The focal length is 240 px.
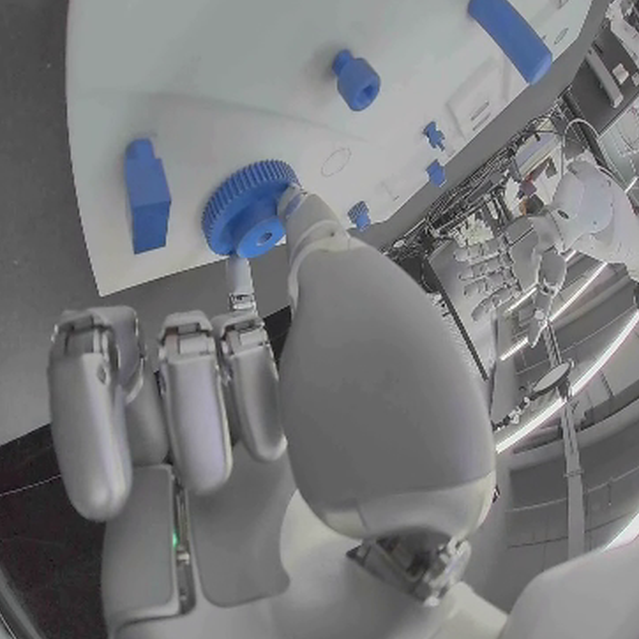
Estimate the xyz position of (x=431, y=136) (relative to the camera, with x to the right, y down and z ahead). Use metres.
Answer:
(0.098, -0.122, 0.166)

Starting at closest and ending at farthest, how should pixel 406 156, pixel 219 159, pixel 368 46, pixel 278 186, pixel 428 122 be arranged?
pixel 368 46
pixel 219 159
pixel 278 186
pixel 428 122
pixel 406 156

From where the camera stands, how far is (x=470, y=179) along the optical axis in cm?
53.1

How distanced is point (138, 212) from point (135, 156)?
0.020 meters

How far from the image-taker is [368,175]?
0.190 metres

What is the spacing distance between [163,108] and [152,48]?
2.7 cm

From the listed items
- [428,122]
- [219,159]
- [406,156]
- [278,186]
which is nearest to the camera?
[219,159]

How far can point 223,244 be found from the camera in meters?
0.128

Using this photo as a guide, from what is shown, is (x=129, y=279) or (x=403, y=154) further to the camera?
(x=403, y=154)

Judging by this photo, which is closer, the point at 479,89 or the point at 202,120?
the point at 202,120

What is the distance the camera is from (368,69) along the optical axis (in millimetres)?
58

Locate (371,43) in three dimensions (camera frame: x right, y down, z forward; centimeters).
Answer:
(2.0, -7.8, 6.0)

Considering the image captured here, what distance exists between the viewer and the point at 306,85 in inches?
2.59

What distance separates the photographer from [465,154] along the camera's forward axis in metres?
0.321

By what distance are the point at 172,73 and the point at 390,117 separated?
0.430 ft

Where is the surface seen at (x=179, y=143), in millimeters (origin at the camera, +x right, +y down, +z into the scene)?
(-52, -52, 69)

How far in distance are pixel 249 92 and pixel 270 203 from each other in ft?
0.198

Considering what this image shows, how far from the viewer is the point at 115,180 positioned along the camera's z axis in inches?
2.45

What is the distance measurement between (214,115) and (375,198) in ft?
0.712

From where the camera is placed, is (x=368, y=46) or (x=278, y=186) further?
(x=278, y=186)

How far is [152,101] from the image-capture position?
1.94 inches

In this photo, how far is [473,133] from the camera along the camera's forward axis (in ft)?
0.701

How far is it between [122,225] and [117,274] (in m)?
0.037
